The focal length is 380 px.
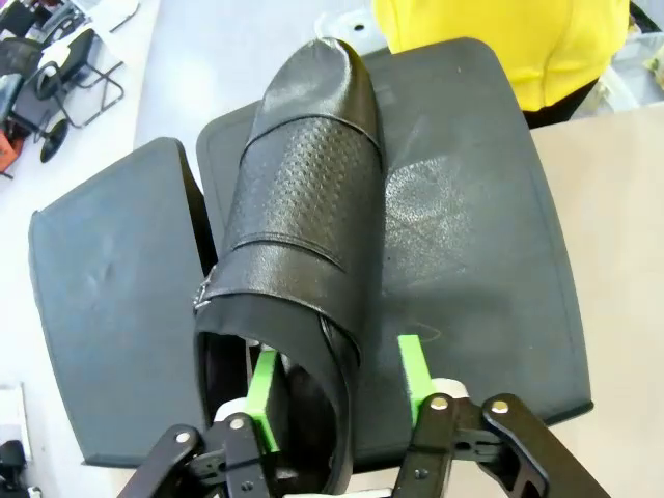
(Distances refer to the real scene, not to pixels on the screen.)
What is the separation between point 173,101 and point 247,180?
1933 millimetres

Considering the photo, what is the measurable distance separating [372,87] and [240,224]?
133mm

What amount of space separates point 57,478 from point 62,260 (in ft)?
7.028

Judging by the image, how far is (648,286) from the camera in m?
0.238

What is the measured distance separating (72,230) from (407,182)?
286mm

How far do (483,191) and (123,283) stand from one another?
0.874 ft

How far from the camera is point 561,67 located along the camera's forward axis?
360 millimetres

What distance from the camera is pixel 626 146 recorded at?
27.1 centimetres

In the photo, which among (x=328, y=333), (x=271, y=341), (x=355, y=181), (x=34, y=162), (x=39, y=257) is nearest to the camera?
(x=271, y=341)

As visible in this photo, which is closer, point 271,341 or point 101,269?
point 271,341

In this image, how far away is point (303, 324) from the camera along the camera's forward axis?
131 millimetres

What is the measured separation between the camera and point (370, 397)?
0.713ft

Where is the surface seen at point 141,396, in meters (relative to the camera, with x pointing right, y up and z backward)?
(-0.154, -0.113, -0.259)

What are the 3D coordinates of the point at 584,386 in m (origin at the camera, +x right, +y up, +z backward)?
(0.156, -0.082, -0.188)

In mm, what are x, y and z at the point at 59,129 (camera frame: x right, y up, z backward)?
(-1977, 907, -2092)

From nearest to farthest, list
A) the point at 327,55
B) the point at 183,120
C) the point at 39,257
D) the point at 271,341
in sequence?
the point at 271,341
the point at 327,55
the point at 39,257
the point at 183,120

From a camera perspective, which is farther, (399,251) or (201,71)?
(201,71)

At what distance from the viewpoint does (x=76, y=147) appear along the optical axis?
195.6 cm

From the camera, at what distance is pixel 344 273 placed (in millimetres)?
152

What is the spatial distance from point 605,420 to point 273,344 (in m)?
0.280

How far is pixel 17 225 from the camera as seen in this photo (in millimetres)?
2038

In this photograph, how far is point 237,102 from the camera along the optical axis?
1.611 metres

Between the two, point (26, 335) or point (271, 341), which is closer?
point (271, 341)
